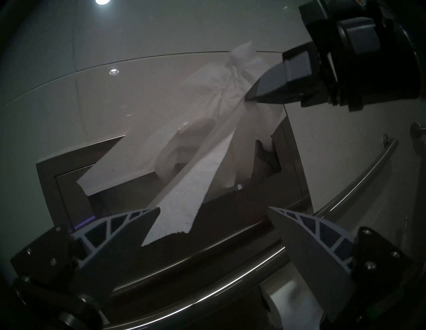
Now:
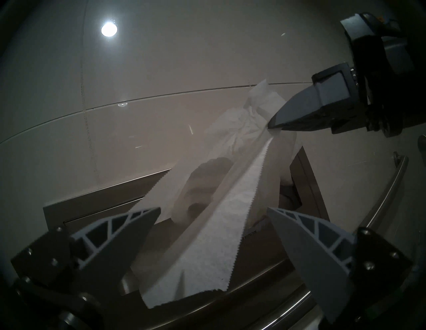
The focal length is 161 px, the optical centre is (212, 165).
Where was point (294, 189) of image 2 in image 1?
[275, 156]
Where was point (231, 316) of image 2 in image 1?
[210, 268]
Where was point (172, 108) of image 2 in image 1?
[159, 70]
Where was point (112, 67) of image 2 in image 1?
[103, 31]
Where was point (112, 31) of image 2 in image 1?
[105, 1]
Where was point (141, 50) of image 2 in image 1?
[132, 15]
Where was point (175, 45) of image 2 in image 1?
[166, 10]
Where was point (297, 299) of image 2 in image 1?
[270, 255]
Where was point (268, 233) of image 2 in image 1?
[247, 193]
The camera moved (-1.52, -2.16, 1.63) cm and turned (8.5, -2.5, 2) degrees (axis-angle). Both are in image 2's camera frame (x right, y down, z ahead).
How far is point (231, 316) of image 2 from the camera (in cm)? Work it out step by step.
In image 1: (210, 268)
Lens distortion: too large to triangulate
Depth ≈ 20.3 cm
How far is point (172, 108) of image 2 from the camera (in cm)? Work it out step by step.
In image 1: (159, 70)
Lens distortion: too large to triangulate
Depth ≈ 25.3 cm
